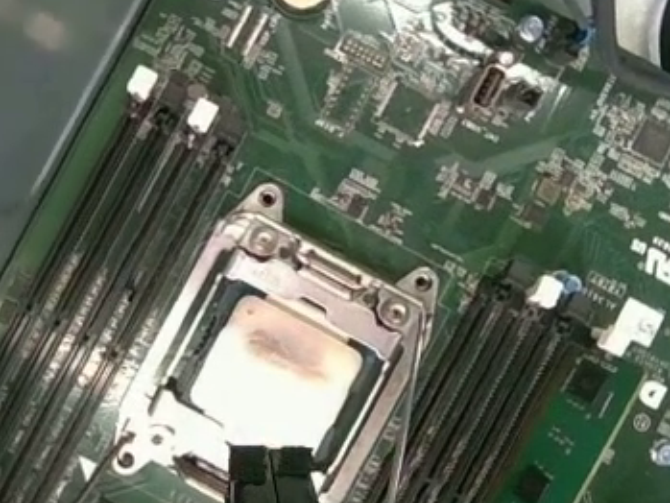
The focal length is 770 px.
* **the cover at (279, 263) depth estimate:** 23.5 cm
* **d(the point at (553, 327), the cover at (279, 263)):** 8.5 cm
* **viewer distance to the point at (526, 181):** 25.1 cm
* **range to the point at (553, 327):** 24.5 cm
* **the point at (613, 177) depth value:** 25.4 cm
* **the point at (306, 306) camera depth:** 23.7 cm
